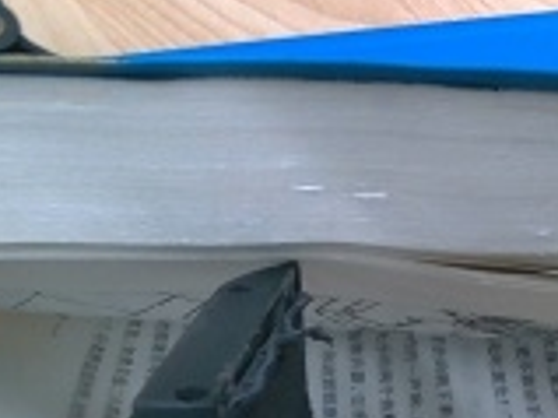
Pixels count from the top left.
the depth at point 338,233? -> 9.8 cm
the depth at point 194,177? -> 10.2 cm
the depth at point 401,412? -> 18.2 cm
the depth at point 461,367? -> 18.6 cm
the depth at point 335,163? -> 9.8 cm
